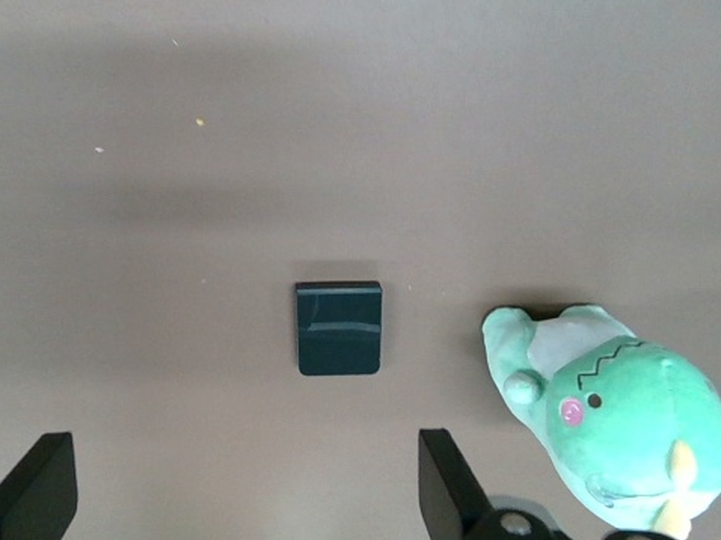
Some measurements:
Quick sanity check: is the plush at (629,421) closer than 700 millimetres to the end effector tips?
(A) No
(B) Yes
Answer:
B
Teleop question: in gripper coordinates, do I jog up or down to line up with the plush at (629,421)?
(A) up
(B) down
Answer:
B
